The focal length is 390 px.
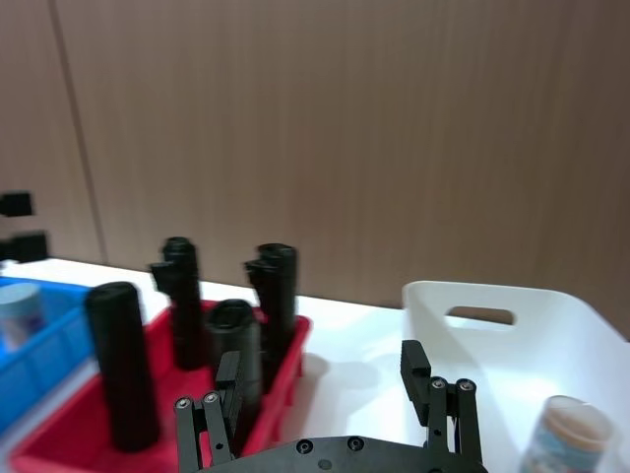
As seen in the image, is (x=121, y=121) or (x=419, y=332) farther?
(x=121, y=121)

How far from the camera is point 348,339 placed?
1.770 feet

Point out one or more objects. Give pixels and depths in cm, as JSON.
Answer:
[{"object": "tub", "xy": [571, 430], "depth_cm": 30.7}]

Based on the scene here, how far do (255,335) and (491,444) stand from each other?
0.272 meters

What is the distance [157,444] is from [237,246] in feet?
1.076

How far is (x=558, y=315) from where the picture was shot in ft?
1.421

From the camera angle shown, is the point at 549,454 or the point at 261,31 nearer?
the point at 549,454

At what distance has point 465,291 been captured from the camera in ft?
1.462

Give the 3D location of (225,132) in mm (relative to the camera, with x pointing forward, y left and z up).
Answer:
(575, 130, 155)

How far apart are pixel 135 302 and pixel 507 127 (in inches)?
18.30

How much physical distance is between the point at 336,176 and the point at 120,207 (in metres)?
0.384

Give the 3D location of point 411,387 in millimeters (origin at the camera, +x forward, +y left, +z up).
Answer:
(146, -37, -57)

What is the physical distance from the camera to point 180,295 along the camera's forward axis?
429mm

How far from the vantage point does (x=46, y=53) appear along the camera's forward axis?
595 mm

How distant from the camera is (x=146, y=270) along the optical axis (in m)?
0.706

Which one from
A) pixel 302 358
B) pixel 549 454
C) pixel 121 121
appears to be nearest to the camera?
pixel 549 454

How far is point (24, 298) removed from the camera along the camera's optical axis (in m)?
0.455

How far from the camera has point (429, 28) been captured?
0.464 metres
